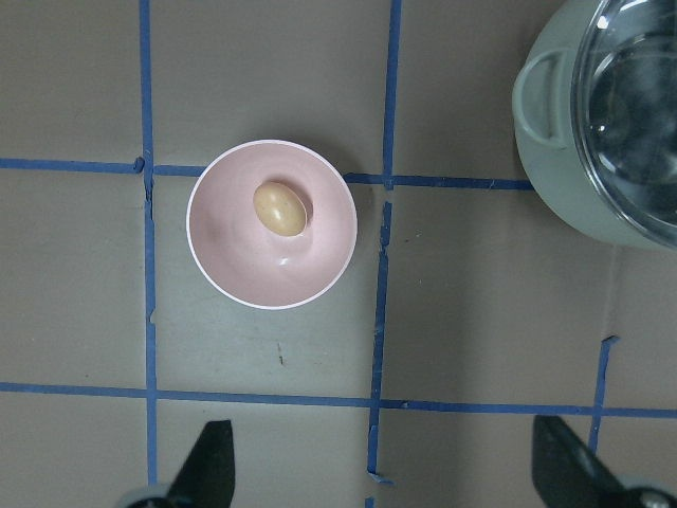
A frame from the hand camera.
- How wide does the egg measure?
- approx. 1.7 in
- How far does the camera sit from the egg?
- approx. 17.9 in
